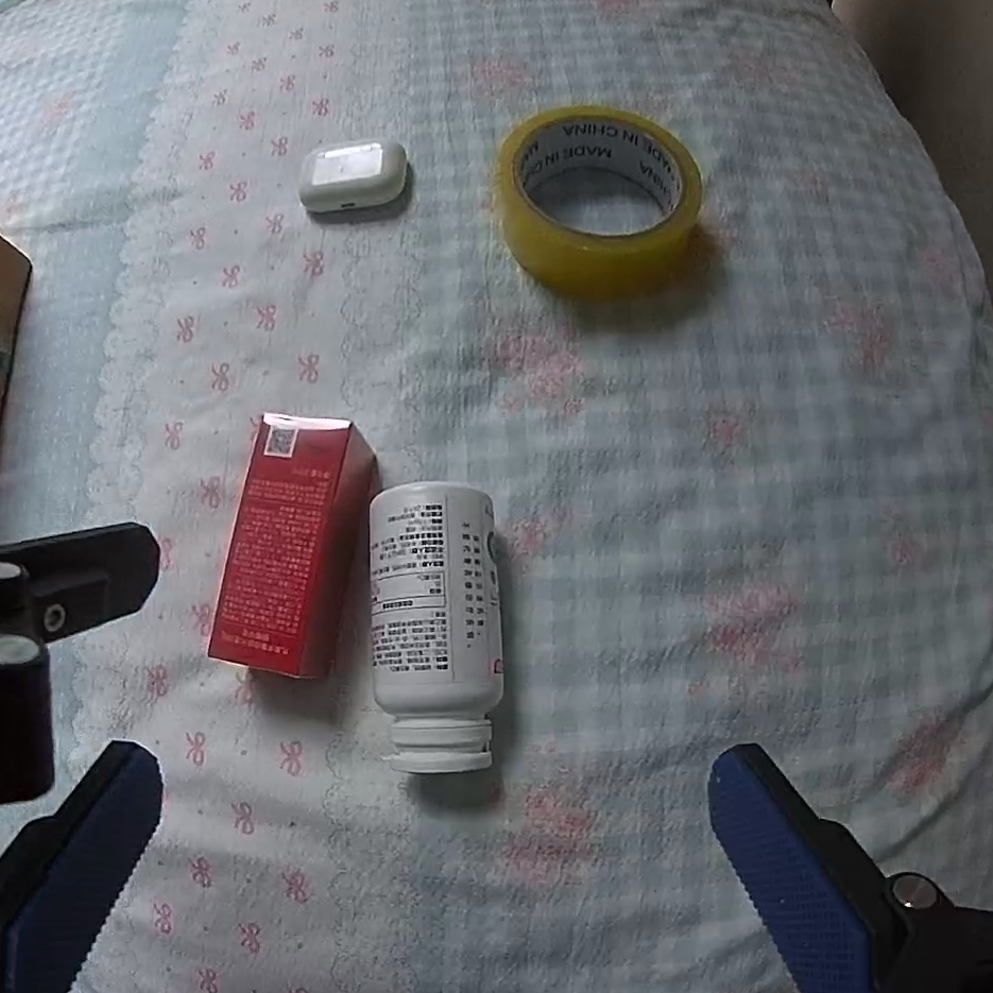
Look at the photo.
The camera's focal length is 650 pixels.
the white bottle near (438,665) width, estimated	5 centimeters
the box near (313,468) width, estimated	5 centimeters
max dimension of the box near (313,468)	10 centimeters
